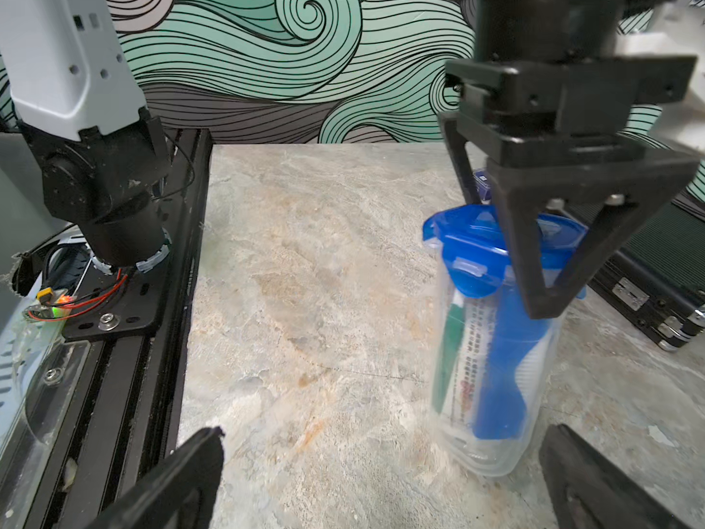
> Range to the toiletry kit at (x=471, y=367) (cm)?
17.6
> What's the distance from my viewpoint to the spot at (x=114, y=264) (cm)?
34.6
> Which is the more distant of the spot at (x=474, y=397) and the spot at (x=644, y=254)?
spot at (x=644, y=254)
